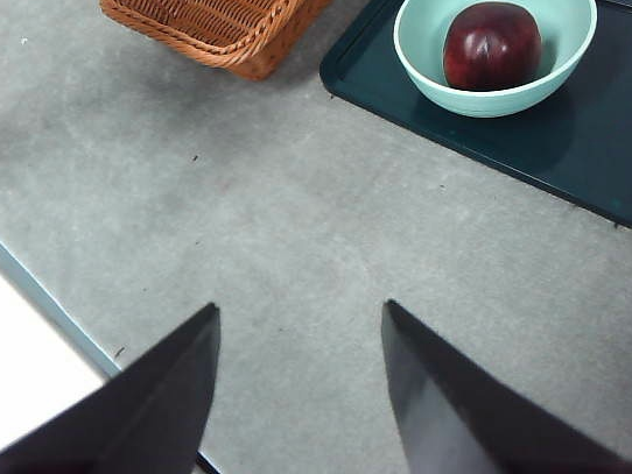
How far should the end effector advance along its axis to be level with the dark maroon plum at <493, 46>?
23.4cm

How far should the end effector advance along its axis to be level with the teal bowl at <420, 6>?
28.9cm

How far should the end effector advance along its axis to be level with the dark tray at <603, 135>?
22.2cm

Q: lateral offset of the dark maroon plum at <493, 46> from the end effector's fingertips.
right by 12.1cm

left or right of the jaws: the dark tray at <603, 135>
right

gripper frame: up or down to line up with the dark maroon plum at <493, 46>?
up

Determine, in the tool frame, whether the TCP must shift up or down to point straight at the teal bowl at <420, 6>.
up

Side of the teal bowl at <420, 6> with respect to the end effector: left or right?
right

